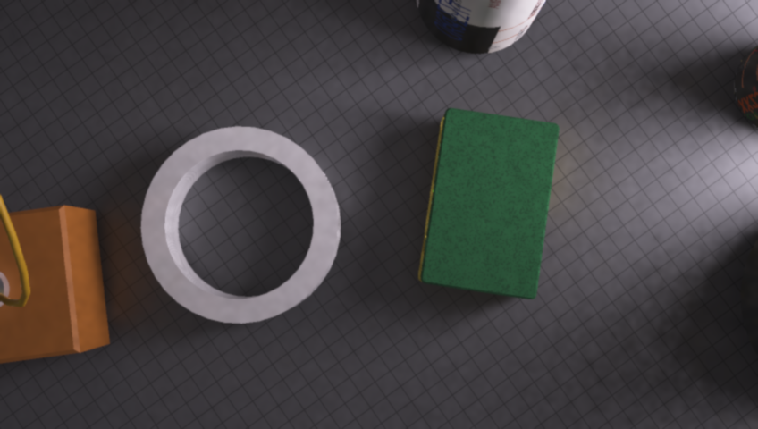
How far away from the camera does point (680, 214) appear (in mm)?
399

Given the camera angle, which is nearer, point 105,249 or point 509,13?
point 509,13

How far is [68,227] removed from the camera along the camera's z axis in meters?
0.36

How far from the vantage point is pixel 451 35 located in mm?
380

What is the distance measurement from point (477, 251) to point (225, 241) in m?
0.14

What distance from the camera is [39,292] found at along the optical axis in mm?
357

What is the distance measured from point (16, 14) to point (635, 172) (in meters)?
0.35

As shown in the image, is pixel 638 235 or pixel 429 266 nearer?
pixel 429 266

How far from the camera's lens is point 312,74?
0.41 meters

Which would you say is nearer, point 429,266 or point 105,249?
point 429,266

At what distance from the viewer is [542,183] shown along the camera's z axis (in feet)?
1.21

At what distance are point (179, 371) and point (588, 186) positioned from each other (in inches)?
9.52

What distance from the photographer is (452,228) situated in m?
0.37

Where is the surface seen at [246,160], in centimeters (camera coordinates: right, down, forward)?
(-7.2, -2.9, 40.3)

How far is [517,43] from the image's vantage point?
0.41 meters

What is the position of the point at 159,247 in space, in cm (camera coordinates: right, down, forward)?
(-11.2, 1.7, 37.7)

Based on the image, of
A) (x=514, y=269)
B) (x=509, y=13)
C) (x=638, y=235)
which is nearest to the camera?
(x=509, y=13)

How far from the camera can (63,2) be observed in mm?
410

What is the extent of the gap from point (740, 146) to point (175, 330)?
321mm

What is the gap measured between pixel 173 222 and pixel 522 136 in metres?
0.19

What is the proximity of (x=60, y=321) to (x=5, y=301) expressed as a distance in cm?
2.6

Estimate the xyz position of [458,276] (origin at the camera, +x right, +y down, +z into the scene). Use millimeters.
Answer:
(39, 31, 367)

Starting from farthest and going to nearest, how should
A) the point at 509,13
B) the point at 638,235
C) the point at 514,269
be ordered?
the point at 638,235
the point at 514,269
the point at 509,13
